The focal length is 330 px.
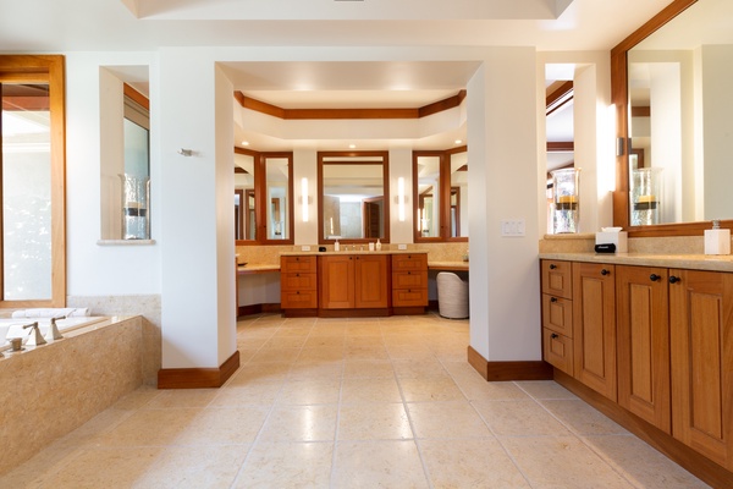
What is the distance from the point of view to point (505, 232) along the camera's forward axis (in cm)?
243

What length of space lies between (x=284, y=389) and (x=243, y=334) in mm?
1719

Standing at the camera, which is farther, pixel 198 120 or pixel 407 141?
pixel 407 141

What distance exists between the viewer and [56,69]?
2.37m

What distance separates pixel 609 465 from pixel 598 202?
1.82 metres

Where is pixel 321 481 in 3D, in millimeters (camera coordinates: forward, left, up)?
(1378, 187, -993)

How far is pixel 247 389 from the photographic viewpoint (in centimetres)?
230

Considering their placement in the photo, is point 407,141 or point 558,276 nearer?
point 558,276

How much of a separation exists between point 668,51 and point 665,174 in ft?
2.53

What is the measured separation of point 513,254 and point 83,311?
123 inches

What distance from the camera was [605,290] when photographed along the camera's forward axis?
1.79 m

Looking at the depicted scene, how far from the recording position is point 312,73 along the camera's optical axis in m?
2.56

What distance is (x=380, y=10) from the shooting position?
2.12 metres

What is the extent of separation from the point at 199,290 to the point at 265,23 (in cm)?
186

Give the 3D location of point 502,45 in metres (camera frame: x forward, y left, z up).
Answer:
(2.42, -1.00, 1.46)

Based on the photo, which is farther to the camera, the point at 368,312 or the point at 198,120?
the point at 368,312

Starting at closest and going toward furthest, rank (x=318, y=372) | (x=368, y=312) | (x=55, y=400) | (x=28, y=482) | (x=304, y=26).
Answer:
(x=28, y=482), (x=55, y=400), (x=304, y=26), (x=318, y=372), (x=368, y=312)

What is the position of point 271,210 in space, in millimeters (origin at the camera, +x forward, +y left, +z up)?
(5078, 1466, 520)

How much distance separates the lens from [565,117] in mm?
4426

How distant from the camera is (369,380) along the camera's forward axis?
95.3 inches

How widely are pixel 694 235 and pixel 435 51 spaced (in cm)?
201

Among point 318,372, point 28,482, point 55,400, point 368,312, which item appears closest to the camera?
point 28,482

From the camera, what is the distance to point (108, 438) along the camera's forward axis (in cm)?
173
